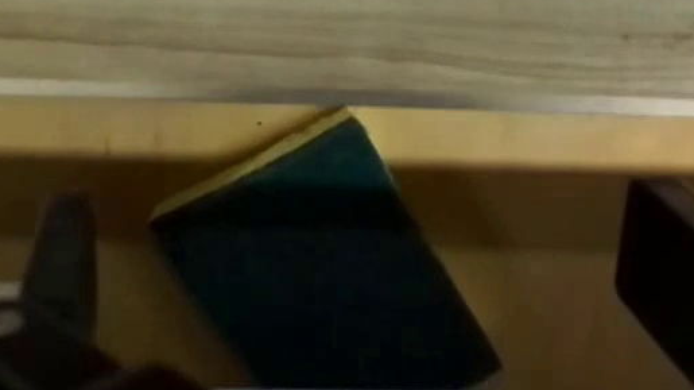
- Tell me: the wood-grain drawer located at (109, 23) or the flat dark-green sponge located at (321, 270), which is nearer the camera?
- The wood-grain drawer
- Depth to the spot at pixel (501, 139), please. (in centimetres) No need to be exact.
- 30 cm
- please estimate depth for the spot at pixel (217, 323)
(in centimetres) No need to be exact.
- 30 cm
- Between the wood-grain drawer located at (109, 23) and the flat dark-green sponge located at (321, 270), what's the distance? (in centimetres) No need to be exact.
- 16 cm
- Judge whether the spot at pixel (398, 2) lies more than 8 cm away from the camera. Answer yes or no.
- Yes
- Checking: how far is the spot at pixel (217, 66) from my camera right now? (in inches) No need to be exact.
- 6 in
